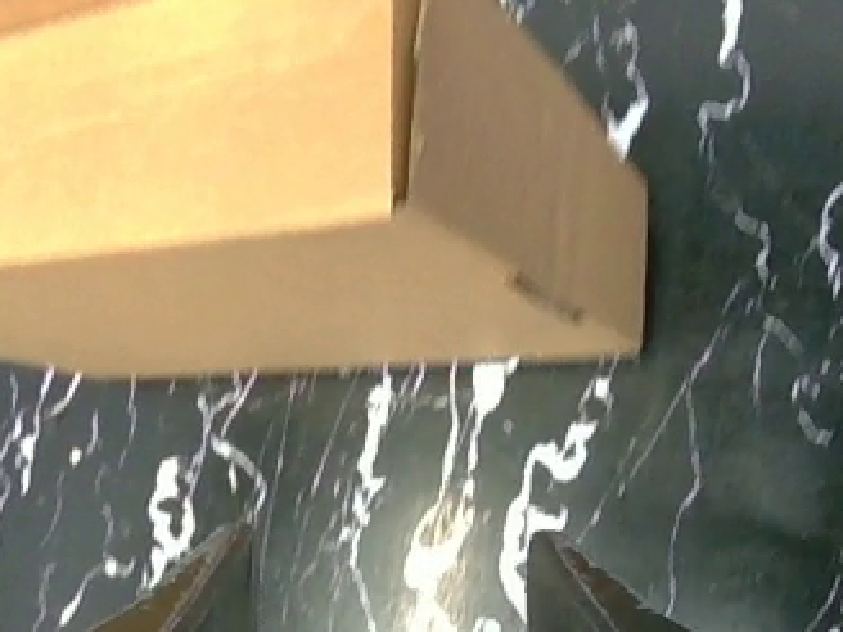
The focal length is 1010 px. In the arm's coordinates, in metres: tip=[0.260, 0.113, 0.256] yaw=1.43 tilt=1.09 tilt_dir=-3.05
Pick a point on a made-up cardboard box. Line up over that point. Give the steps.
Made-up cardboard box: pixel (147, 88)
Where the gripper would land: (670, 570)
Offset right in the picture ≈ -0.077 m
Offset up in the picture ≈ 0.108 m
Picture right, in the arm's axes = (cos(yaw), sin(yaw)) = (cos(1.43), sin(1.43)) = (0.140, 0.990)
Picture up, in the arm's axes = (-sin(yaw), cos(yaw)) = (-0.990, 0.140)
Move = offset right · picture right + offset up · picture up = -0.077 · (0.140, 0.990) + 0.108 · (-0.990, 0.140) = (-0.118, -0.061) m
New position = tip + move = (0.260, 0.113) + (-0.118, -0.061) = (0.142, 0.052) m
Length of the move = √((-0.118)² + (-0.061)²) = 0.133 m
Lined up before moving (within 0.02 m)? 0.133 ≥ 0.02, so no
